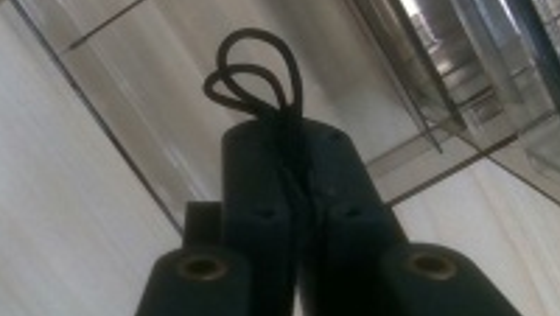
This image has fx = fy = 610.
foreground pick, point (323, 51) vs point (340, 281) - point (340, 281)
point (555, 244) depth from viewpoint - 24 centimeters
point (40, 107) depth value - 20 centimeters
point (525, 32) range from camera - 10 centimeters
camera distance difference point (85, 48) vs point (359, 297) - 11 centimeters
